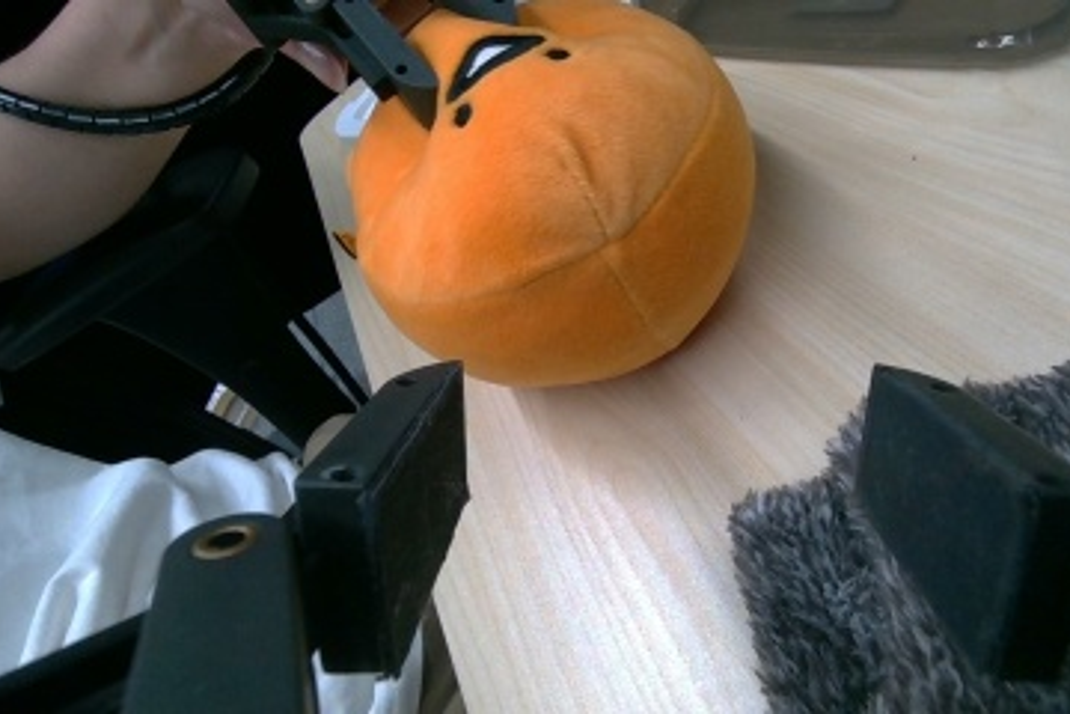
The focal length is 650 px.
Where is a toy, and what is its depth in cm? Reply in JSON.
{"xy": [554, 209], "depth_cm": 15.0}
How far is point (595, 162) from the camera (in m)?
0.150
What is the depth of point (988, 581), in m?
0.067
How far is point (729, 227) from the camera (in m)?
0.174
